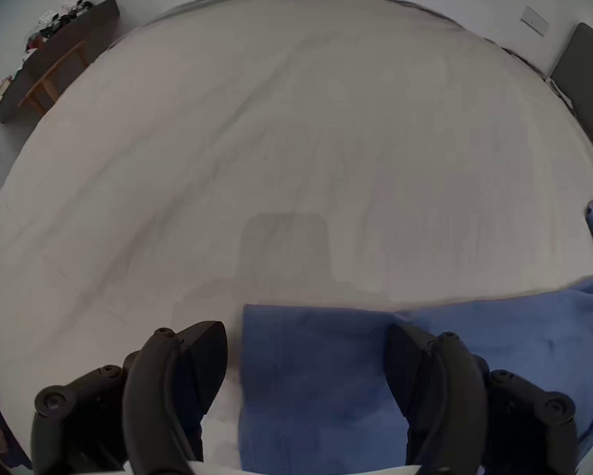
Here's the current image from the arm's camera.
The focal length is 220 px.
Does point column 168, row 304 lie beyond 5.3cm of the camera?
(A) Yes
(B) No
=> A
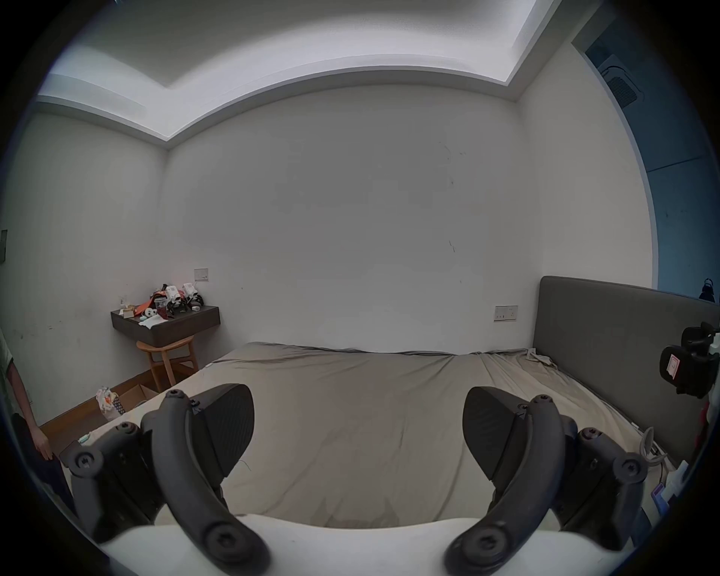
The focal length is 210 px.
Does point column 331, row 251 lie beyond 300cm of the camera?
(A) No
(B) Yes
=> A
